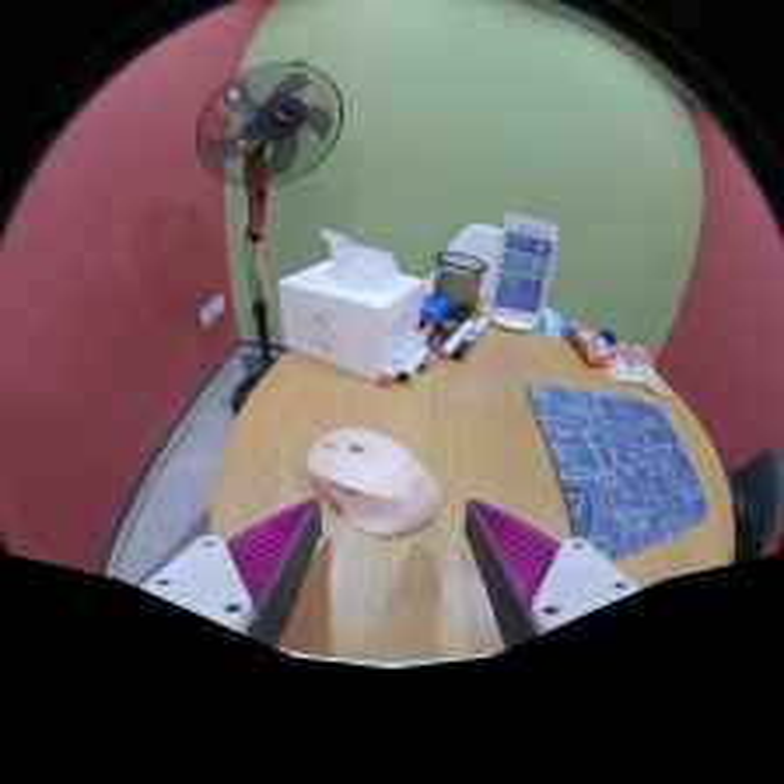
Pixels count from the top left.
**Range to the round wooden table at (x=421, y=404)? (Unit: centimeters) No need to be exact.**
33 cm

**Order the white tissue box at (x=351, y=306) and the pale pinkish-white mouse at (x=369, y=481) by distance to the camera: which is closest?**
the pale pinkish-white mouse

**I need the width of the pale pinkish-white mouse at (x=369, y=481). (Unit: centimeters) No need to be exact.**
7 cm

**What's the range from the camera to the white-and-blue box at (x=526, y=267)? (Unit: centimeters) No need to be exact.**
44 cm

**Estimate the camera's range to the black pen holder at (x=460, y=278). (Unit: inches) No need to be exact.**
18 in

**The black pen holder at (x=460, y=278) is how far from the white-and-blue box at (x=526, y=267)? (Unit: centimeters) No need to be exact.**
12 cm

